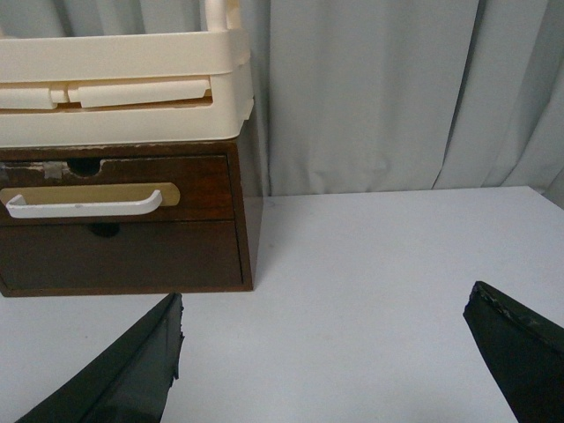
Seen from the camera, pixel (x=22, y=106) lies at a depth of 348 millimetres.
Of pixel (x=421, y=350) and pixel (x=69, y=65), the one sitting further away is pixel (x=421, y=350).
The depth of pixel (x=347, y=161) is 701 millimetres.
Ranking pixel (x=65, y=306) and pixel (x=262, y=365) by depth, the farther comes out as pixel (x=65, y=306).
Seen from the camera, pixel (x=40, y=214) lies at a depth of 374 millimetres.
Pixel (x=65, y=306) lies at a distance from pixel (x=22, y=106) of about 268 millimetres.
